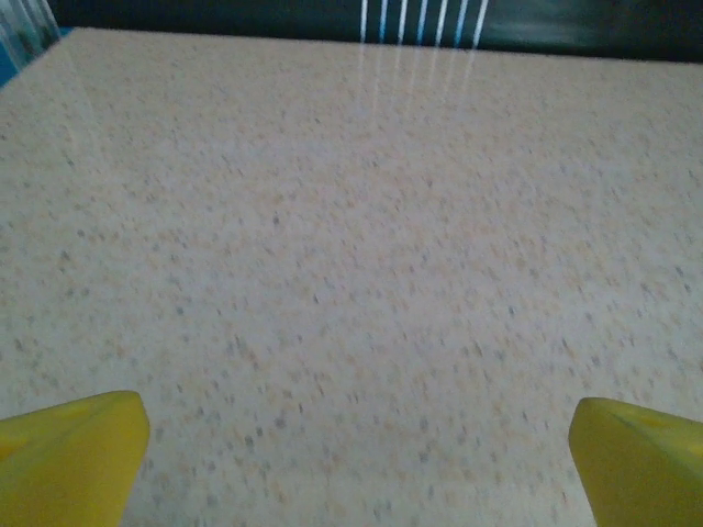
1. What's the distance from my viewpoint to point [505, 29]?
41.2 centimetres from the camera.
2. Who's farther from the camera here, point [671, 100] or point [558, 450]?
I'd go with point [671, 100].
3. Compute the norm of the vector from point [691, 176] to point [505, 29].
22.9 centimetres
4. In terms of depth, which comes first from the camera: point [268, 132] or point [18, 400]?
Point [18, 400].
